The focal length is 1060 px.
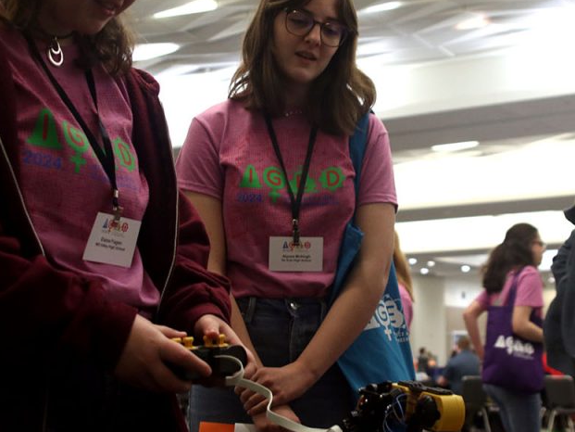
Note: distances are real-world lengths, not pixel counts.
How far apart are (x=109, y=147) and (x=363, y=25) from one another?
7016 mm

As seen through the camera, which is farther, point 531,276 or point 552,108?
point 552,108

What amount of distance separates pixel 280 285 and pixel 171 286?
39 centimetres

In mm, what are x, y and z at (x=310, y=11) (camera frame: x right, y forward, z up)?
(37, 1684, 326)

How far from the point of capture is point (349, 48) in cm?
176

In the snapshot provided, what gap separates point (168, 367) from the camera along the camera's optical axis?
1019 mm

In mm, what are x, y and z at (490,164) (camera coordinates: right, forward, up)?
(2476, 12797, 628)

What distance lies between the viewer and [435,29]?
27.0 ft

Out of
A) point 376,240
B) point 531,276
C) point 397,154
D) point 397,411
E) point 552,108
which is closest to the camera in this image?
point 397,411

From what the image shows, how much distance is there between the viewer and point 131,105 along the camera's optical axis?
1.32m

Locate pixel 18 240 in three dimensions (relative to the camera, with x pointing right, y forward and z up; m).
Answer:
(-0.27, 1.07, -0.02)

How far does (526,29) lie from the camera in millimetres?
8326

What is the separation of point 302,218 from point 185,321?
0.47 meters

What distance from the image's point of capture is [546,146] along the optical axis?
11745mm

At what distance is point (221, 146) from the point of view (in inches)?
68.8

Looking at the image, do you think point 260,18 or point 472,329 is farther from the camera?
point 472,329

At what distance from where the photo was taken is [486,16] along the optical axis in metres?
7.92

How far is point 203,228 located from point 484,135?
29.4 ft

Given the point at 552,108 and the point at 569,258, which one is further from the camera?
the point at 552,108

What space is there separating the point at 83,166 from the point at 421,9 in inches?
268

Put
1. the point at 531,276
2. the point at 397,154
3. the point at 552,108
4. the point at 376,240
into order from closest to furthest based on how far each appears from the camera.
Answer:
the point at 376,240 → the point at 531,276 → the point at 552,108 → the point at 397,154

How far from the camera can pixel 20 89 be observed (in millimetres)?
1145

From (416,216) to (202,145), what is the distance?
40.2 feet
